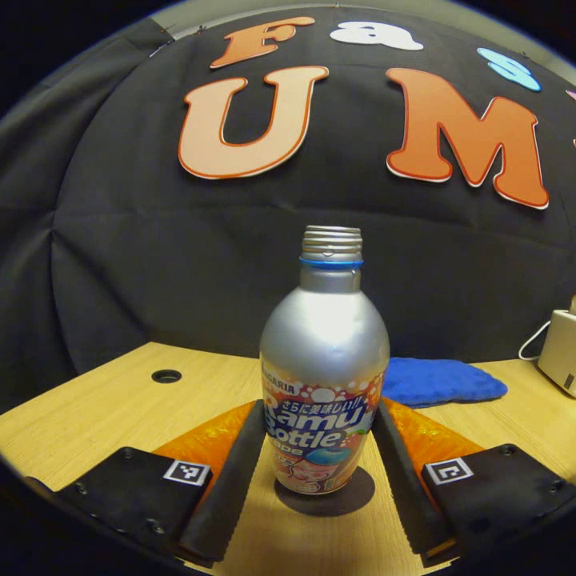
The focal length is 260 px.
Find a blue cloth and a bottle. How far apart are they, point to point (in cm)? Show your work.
Blue cloth: pixel (426, 382), depth ≈ 33.1 cm
Bottle: pixel (326, 337), depth ≈ 8.9 cm
Difference in the image plane ≈ 20.9 cm
Depth difference = 33.1 − 8.9 = 24.2 cm
Total distance = √(difference in the image plane² + depth difference²) = √(20.9² + 24.2²) = 32.0 cm
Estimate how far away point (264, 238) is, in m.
0.38
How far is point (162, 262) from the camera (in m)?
0.39
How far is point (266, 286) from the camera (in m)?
0.41
